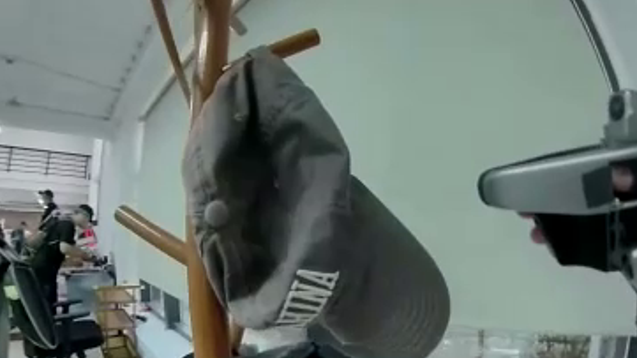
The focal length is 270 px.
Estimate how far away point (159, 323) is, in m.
2.19
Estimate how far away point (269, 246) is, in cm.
17.4
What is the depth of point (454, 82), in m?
0.61
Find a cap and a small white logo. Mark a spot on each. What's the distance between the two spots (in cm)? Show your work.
Cap: pixel (295, 244), depth ≈ 16.4 cm
Small white logo: pixel (311, 288), depth ≈ 15.8 cm
Difference in the image plane ≈ 2.8 cm
Depth difference = 16.4 − 15.8 = 0.6 cm
Total distance = √(difference in the image plane² + depth difference²) = √(2.8² + 0.6²) = 2.9 cm
